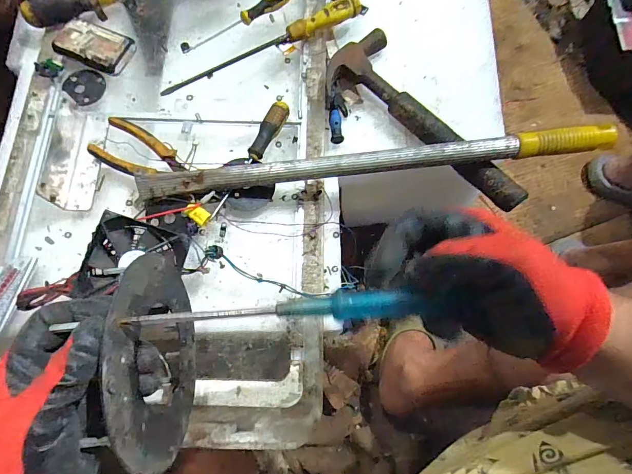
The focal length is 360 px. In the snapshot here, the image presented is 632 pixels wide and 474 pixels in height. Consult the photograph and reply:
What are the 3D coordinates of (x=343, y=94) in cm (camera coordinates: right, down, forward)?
(3.7, -20.0, 51.3)

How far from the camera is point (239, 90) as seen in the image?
497 millimetres

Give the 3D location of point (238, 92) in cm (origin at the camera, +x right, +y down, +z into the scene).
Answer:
(-10.8, -19.9, 49.7)

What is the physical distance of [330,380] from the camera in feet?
2.06

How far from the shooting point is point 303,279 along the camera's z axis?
425 mm

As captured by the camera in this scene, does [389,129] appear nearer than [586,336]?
No

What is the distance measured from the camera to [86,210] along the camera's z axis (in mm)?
437

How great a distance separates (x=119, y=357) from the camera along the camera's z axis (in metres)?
0.24

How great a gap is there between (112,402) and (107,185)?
311mm

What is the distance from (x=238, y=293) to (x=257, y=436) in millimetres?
153

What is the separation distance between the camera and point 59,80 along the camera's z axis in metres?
0.48

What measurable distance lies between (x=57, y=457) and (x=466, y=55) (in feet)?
1.96

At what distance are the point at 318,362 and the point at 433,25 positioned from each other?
1.578 feet

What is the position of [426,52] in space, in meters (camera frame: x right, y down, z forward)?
(0.153, -0.257, 0.513)

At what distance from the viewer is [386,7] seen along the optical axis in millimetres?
536

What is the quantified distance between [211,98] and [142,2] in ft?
0.65

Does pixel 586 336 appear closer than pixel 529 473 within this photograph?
Yes

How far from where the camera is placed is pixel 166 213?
432mm

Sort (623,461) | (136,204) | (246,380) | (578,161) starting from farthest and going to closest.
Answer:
(578,161), (136,204), (246,380), (623,461)

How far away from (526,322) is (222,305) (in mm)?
300

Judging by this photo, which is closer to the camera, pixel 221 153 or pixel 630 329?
pixel 630 329

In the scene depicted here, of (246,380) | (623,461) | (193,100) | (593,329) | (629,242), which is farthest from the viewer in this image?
(629,242)

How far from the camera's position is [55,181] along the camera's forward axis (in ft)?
1.41
